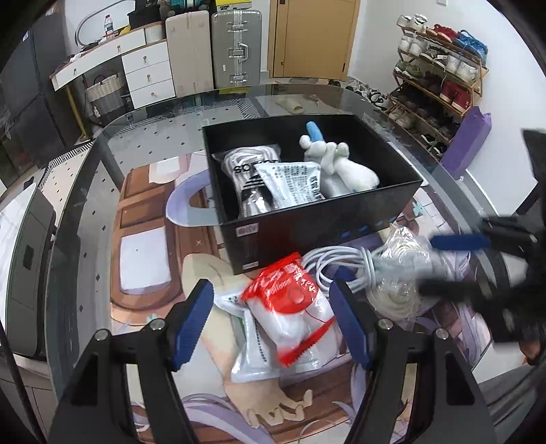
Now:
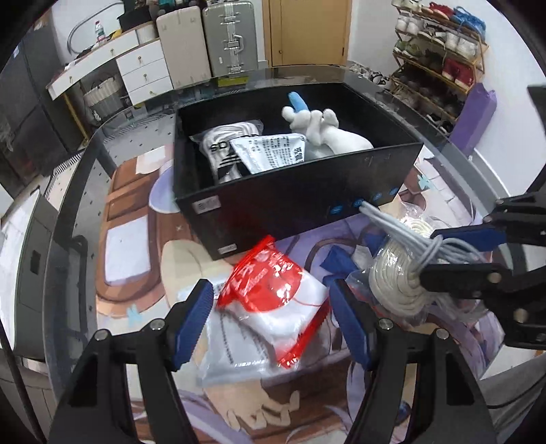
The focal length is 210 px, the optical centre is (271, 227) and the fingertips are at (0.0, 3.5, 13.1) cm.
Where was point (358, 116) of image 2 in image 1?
[367, 150]
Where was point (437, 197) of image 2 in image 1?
[429, 223]
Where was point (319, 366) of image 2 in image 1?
[329, 367]
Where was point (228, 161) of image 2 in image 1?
[251, 183]
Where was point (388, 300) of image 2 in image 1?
[382, 307]
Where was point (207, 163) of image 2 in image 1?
[231, 183]
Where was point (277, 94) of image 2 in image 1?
[295, 121]
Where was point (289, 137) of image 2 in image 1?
[307, 166]
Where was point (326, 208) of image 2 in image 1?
[337, 233]
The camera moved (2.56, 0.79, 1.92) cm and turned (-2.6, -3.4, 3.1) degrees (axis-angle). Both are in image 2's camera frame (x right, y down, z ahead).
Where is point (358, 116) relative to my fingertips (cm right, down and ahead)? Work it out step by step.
In image 1: (367, 150)
Lens distortion: too large to triangulate
Depth by eye ≈ 17.7 cm
Right of the camera ≈ 8.7 cm
Down from the camera ≈ -11.1 cm
Offset = (right, down, depth) - fingertips = (8.7, -11.1, 17.7) - (0.0, 3.5, 13.1) = (8.7, -14.6, 4.6) cm
Would closing now pinch that exact spot? no
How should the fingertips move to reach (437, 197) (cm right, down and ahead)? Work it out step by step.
In image 1: (429, 223)
Lens distortion: too large to triangulate
Depth by eye ≈ 18.5 cm
Right of the camera ≈ 19.2 cm
Down from the camera ≈ -3.4 cm
Offset = (right, down, depth) - fingertips = (19.2, -3.4, 18.5) - (0.0, 3.5, 13.1) = (19.2, -6.9, 5.4) cm
Would closing now pinch that exact spot? no
